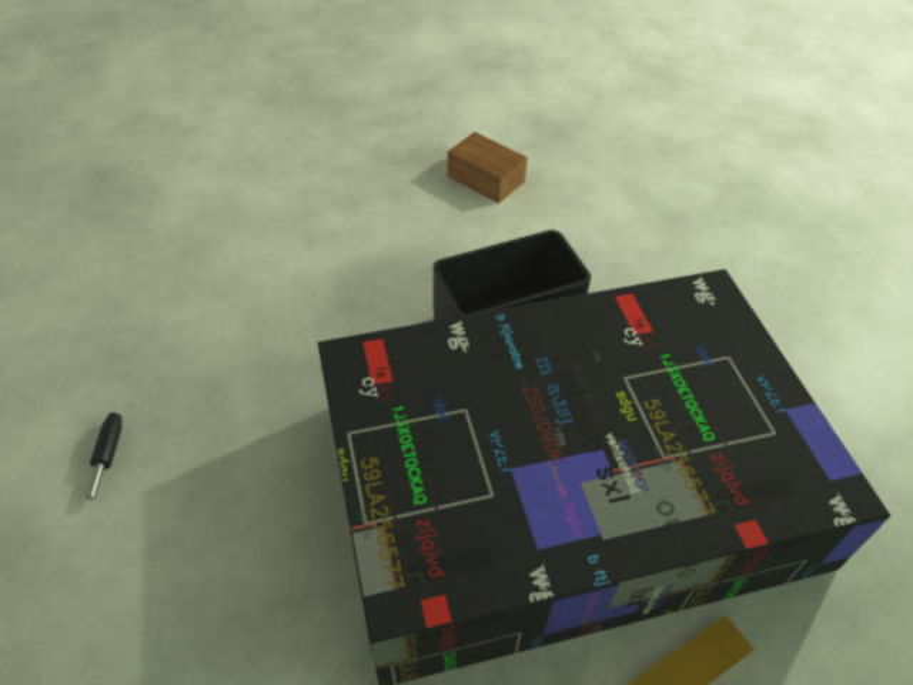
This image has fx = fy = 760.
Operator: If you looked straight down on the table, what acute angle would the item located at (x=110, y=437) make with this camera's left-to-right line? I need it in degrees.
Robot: 88
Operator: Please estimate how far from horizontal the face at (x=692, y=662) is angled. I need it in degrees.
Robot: 0
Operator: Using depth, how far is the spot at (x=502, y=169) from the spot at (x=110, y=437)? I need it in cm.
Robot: 27.3
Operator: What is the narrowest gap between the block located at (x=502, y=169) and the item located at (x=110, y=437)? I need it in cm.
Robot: 25.1
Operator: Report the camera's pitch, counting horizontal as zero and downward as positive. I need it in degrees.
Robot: 50
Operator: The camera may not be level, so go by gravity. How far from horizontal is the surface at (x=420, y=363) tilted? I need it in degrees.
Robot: 0
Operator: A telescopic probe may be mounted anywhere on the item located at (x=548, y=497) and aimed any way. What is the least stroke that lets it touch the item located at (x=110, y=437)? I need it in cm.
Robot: 10.0
